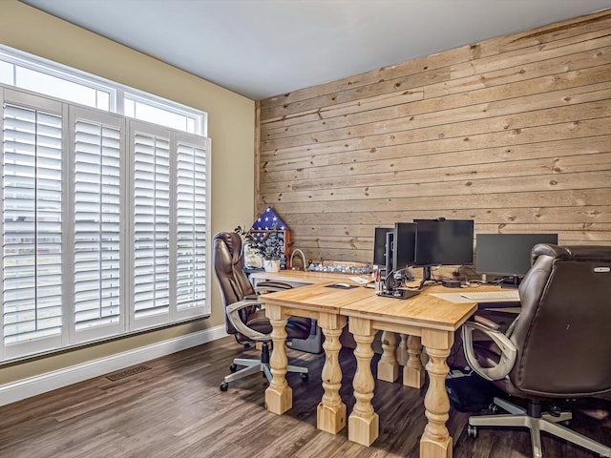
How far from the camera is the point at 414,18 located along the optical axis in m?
2.88

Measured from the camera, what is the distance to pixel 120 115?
3209 millimetres

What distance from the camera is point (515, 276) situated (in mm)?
2938

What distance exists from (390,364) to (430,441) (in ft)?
3.57

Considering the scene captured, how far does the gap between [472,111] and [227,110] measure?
263 centimetres

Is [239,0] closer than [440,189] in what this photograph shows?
Yes

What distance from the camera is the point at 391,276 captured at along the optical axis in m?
2.60

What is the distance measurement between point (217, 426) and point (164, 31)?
300 cm

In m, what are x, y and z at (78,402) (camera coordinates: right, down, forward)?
(-1.63, 1.24, 2.68)

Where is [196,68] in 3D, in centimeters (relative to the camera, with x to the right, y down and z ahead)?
(-110, -162, 376)

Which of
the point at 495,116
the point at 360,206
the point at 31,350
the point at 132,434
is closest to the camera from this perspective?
the point at 132,434

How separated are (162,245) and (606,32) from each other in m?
4.01

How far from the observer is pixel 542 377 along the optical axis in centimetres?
190

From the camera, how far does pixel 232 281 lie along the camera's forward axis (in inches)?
119

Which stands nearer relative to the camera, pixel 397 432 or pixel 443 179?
pixel 397 432

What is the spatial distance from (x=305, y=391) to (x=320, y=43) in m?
2.90

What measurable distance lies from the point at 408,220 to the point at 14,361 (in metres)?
3.36

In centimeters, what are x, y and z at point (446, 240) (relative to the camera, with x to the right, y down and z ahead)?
(119, 10, 315)

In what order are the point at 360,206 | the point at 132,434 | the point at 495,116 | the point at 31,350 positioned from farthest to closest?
the point at 360,206
the point at 495,116
the point at 31,350
the point at 132,434

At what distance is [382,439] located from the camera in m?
2.23

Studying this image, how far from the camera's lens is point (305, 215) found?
14.3 feet

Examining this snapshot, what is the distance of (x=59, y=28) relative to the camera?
2.89 metres
